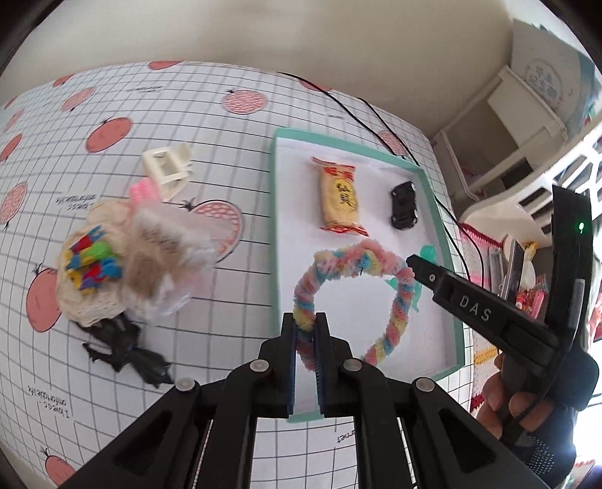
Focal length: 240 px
What's the distance from my viewpoint to the point at (139, 187)? Spell it out.
=> seventeen centimetres
What's the distance from my viewpoint to the point at (363, 209)? Spell it out.
=> twenty-eight centimetres
What's the distance from my viewpoint to the point at (177, 262)? Spell it out.
=> thirteen centimetres
What's the distance from my viewpoint to the point at (169, 252)? Spell it out.
=> thirteen centimetres
What's the distance from my viewpoint to the point at (389, 391)? Spell it out.
=> six centimetres
What's the distance from my viewpoint to the point at (130, 344)? Spell it out.
=> thirteen centimetres
